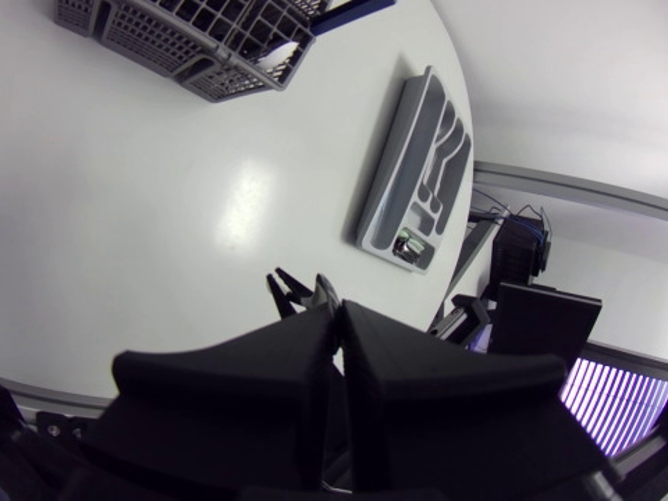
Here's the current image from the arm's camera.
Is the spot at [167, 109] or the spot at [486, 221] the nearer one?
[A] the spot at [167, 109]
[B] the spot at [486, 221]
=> A
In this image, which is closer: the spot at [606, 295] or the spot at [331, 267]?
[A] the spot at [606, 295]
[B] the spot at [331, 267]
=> B
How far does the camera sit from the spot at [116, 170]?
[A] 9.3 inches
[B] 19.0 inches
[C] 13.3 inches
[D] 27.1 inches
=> A
